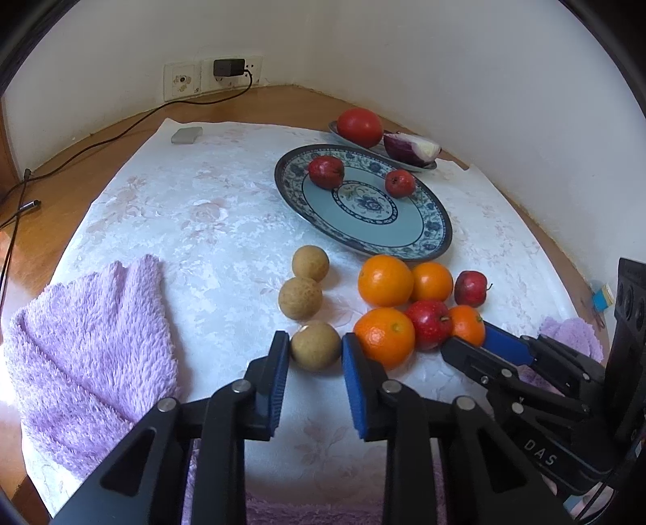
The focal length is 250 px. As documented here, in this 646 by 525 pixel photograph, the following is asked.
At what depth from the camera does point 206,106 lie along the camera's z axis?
0.352 meters

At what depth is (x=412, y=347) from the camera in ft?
0.395

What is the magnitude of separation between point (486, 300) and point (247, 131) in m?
0.351

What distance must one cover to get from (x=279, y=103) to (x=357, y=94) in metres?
0.251

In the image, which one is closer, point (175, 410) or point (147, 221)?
point (175, 410)

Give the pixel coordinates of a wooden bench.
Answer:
[100,162]

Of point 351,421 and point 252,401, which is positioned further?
point 351,421

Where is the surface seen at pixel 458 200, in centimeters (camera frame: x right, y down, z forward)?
(21.0, -10.8, 29.9)

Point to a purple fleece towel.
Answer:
(88, 343)

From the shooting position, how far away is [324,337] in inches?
4.49

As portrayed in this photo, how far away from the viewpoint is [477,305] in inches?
6.44

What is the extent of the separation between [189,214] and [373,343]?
160 millimetres

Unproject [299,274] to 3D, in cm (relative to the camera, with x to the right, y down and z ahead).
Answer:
(-0.8, -0.1, 14.8)

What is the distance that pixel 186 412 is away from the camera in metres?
0.066

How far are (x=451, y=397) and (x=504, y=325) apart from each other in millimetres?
106

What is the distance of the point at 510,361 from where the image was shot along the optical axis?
12.6cm

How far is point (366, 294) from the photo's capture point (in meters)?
0.143

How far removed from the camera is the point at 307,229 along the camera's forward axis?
187mm

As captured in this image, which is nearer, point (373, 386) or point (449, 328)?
point (373, 386)
